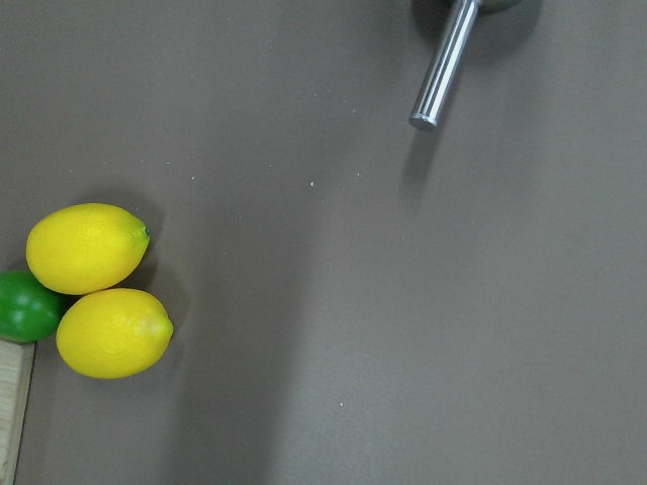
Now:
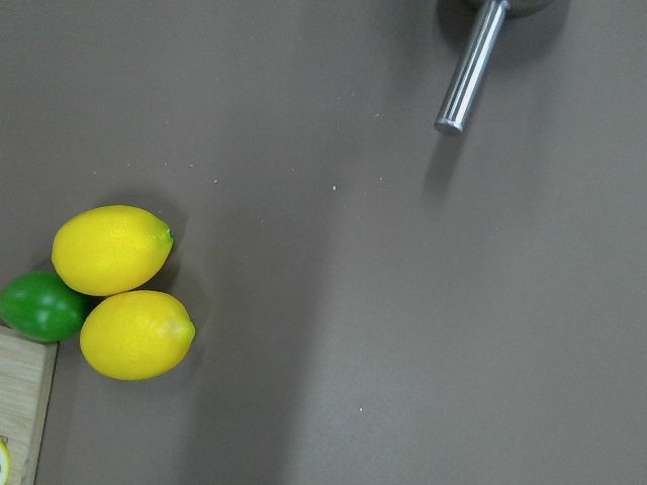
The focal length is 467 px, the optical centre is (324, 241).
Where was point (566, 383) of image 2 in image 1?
[542, 374]
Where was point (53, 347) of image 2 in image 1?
[30, 347]
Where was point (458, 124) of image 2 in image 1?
[432, 119]
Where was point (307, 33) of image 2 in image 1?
[283, 29]
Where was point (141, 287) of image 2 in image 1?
[117, 285]
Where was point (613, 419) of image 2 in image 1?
[587, 409]
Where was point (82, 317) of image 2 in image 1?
[58, 317]
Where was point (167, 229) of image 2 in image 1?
[142, 227]
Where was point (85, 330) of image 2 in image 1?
[61, 330]
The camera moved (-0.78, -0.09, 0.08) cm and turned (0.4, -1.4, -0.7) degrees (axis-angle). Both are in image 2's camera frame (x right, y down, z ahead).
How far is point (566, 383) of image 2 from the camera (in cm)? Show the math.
Same point in image 1: (542, 374)
Lens distortion: small
Corrected for the turn = (542, 374) rotated by (-0.4, 1.4, 0.7) degrees = (555, 382)
Parallax in x = 555 − 566 = -11 px
Pixels from centre = 555 − 324 = 231 px
Depth = (focal length × move right − pixels from centre × move ahead) / parallax = (467 × (-0.78) − 231 × 0.08) / (-11) = (-364.26 − 18.48) / (-11) = -382.74 / (-11) = 34.8 cm
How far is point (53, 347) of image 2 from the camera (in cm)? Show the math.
Same point in image 1: (30, 347)
Lens distortion: small
Corrected for the turn = (30, 347) rotated by (-0.4, 1.4, 0.7) degrees = (44, 345)
Parallax in x = 44 − 53 = -9 px, too small to triangulate
Depth by eye ≈ 39.2 cm
